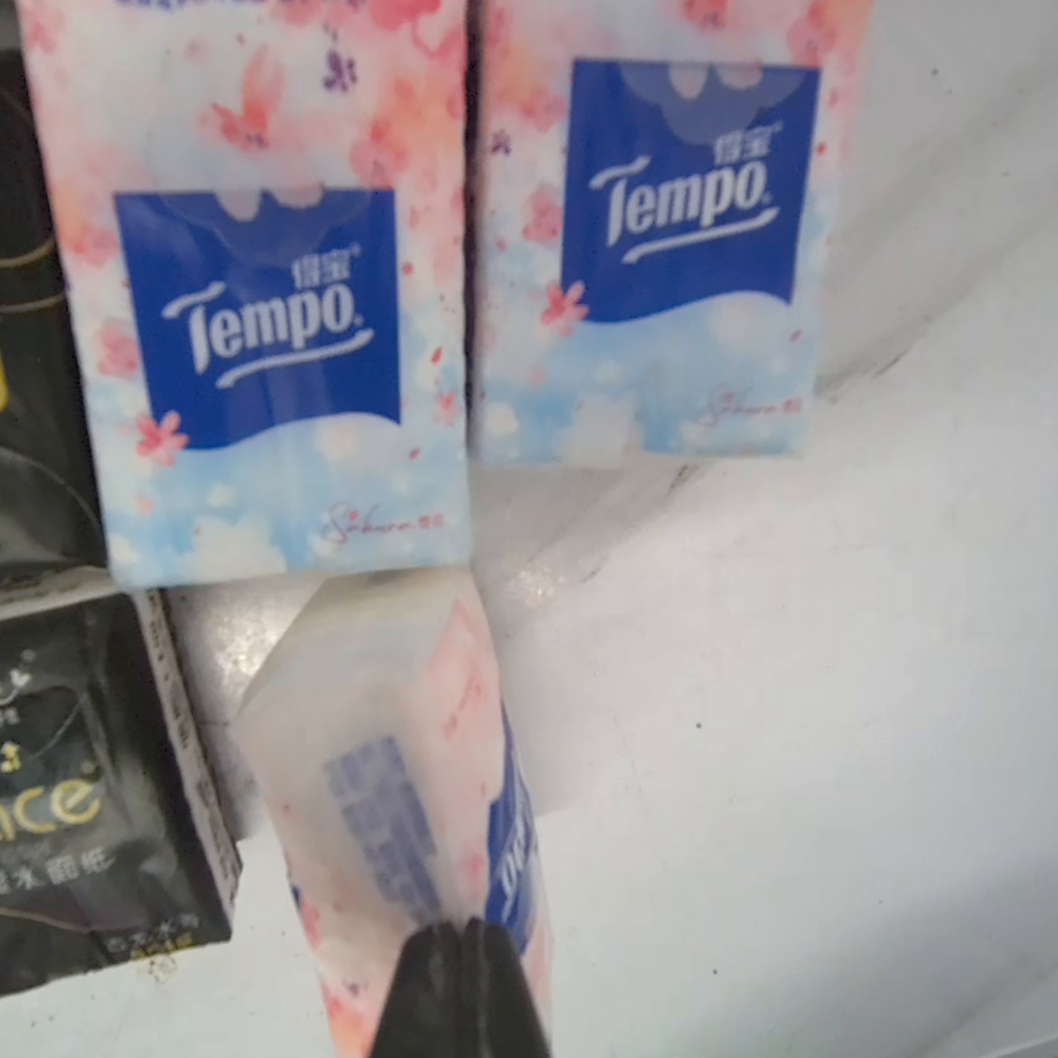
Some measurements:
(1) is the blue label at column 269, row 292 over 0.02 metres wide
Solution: Yep.
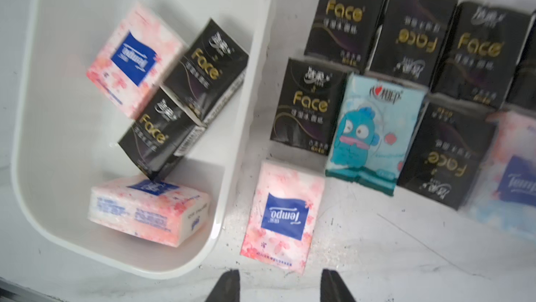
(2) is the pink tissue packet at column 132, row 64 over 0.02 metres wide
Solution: Yep.
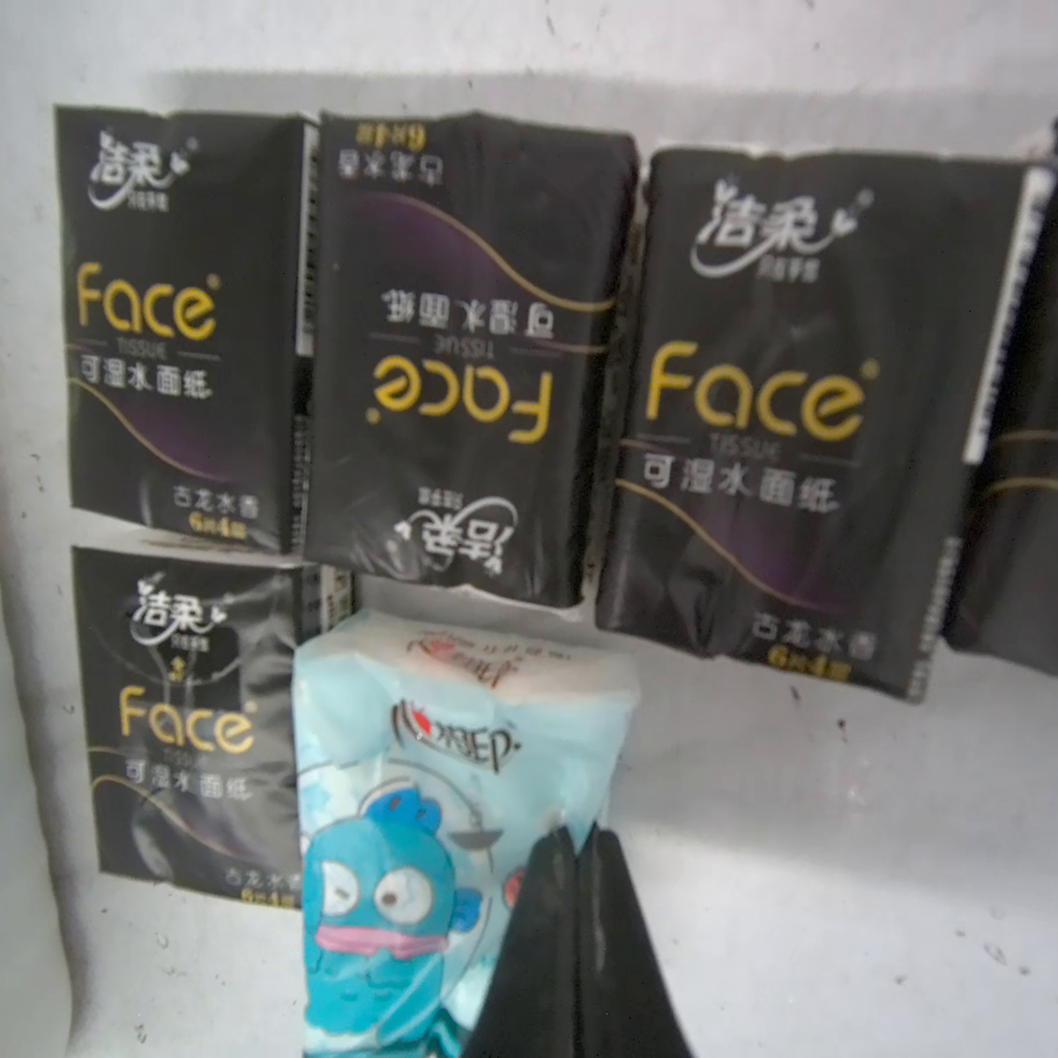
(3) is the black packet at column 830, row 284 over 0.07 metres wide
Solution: Nope.
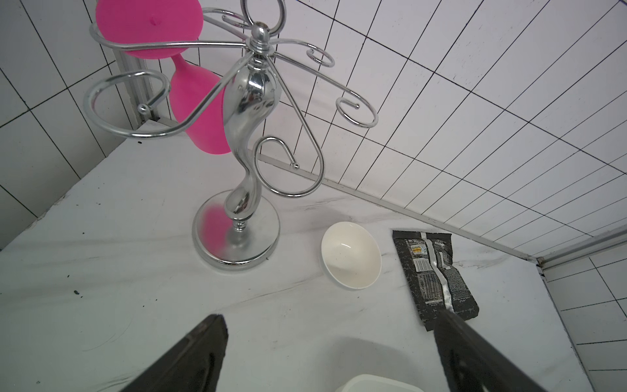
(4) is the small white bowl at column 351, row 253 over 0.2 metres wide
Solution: Nope.
